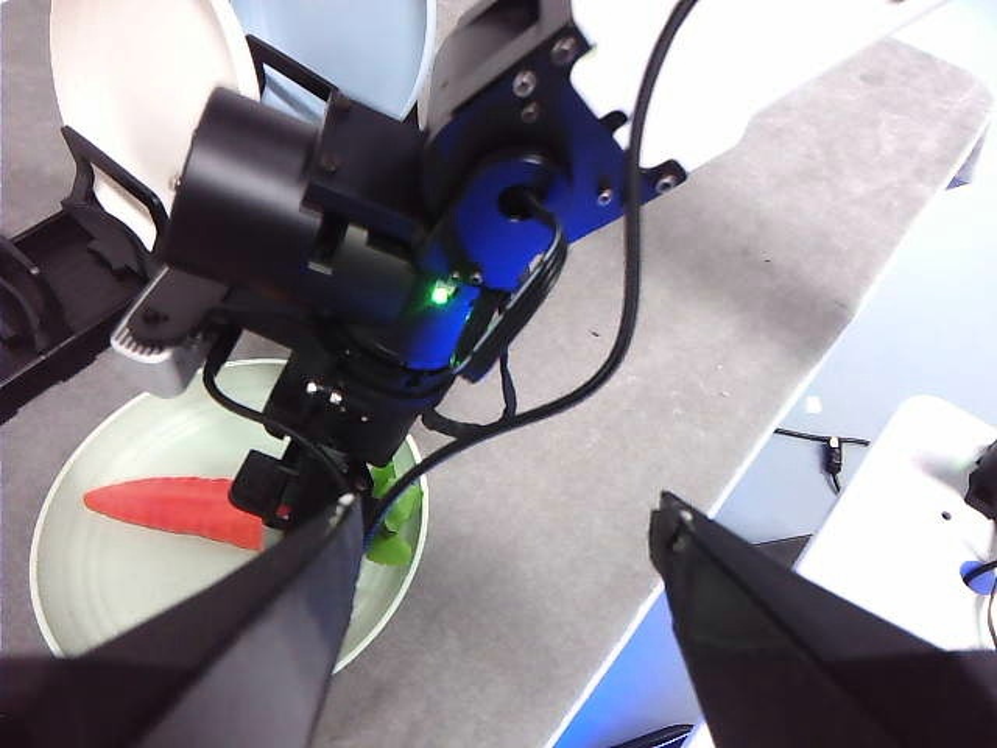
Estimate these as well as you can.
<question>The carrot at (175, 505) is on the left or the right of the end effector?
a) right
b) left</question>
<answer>b) left</answer>
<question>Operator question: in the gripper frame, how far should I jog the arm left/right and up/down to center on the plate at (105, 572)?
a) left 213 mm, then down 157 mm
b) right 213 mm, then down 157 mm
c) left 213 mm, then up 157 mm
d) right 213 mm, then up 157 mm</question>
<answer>a) left 213 mm, then down 157 mm</answer>
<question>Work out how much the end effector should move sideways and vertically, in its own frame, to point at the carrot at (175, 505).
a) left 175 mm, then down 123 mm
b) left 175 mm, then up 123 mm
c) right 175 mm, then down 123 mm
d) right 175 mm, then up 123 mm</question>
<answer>a) left 175 mm, then down 123 mm</answer>
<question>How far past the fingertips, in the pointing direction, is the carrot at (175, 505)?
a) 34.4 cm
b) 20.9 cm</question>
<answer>b) 20.9 cm</answer>
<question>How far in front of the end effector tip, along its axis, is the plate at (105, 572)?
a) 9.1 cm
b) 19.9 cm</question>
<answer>b) 19.9 cm</answer>
